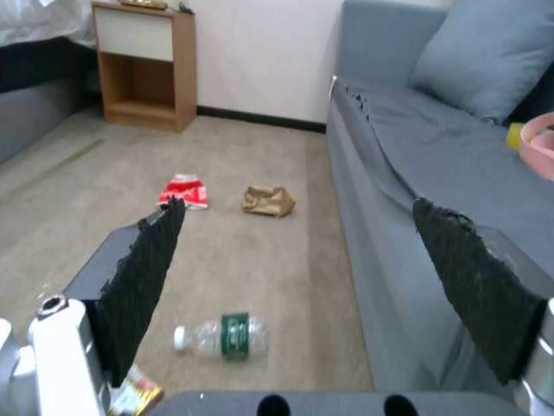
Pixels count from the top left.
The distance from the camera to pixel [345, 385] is 22 in.
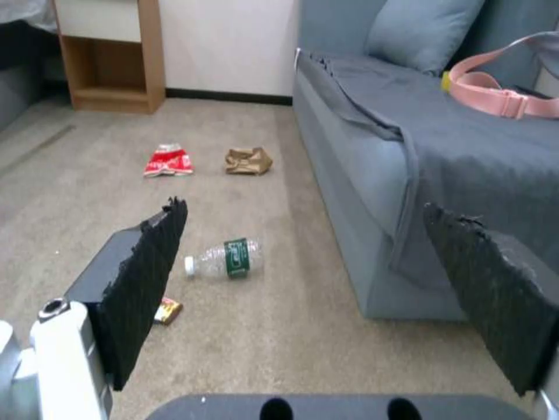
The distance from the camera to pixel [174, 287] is 26 in.
